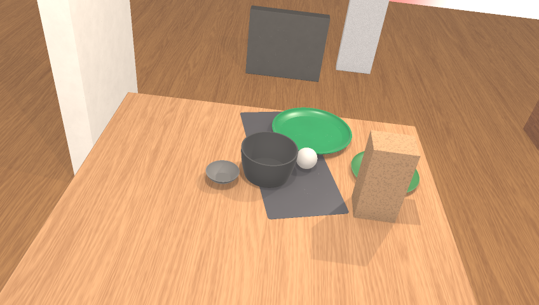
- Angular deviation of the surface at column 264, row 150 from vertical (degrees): 12
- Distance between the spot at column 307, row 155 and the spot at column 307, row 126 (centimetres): 21
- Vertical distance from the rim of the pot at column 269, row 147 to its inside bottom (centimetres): 8
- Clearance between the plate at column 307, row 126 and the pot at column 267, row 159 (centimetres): 5
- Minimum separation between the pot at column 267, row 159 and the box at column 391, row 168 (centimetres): 15
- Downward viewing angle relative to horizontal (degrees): 37
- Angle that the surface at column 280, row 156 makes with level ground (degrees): 77
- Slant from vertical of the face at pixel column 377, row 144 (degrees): 90
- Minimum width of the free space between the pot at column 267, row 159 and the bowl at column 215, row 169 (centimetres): 1
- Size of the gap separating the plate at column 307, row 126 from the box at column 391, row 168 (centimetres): 15
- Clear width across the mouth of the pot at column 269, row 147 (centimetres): 14
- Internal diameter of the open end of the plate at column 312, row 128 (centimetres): 23
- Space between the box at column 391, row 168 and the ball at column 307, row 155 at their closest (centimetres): 12
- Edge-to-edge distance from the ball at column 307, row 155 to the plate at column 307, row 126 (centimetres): 1
